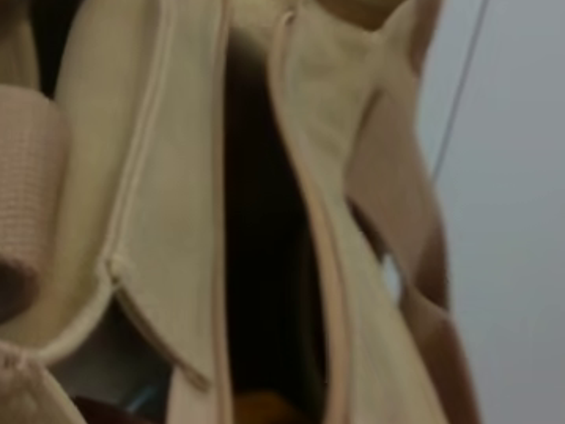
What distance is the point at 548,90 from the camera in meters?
0.599

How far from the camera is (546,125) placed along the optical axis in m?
0.596

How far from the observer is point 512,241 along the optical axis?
0.611 metres

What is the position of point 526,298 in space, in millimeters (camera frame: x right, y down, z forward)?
(155, 55, 612)

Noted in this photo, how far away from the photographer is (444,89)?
0.649 meters

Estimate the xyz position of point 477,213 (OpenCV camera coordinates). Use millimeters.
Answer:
(128, 1, 626)

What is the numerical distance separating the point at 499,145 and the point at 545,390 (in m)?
0.157

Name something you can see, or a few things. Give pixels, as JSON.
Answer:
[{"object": "open bag", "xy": [219, 223]}]

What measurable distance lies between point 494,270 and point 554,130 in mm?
98

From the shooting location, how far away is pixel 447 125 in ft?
2.121

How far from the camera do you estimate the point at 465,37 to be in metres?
0.644

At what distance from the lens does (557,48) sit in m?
0.598

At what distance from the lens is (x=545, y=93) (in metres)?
0.599
